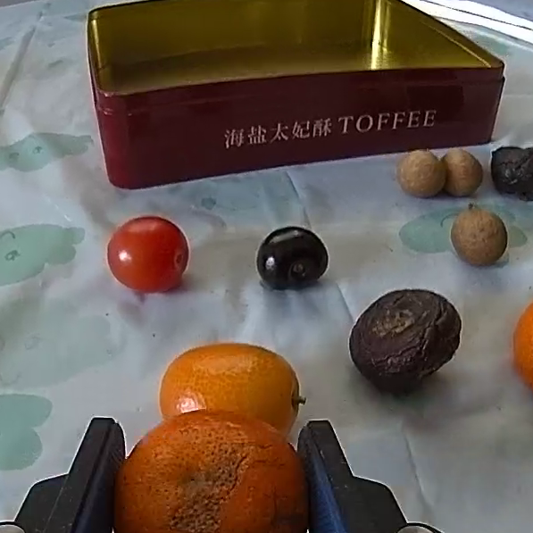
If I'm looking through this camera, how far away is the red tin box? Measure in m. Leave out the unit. 0.242
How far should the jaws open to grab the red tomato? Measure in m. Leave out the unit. 0.031
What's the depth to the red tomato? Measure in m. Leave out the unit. 0.204
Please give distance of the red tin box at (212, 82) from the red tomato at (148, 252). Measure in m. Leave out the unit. 0.094
